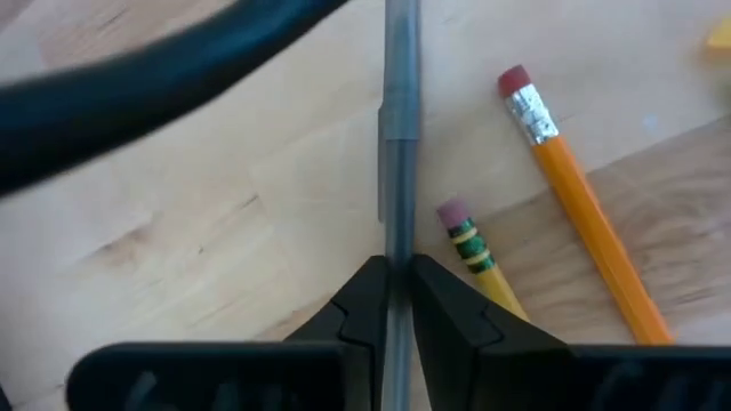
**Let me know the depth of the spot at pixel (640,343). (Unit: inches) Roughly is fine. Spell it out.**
Four inches.

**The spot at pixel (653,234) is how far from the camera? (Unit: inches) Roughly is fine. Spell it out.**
Four inches.

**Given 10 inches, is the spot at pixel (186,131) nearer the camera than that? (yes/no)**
Yes.

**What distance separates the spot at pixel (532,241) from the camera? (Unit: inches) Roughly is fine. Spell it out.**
Four inches.

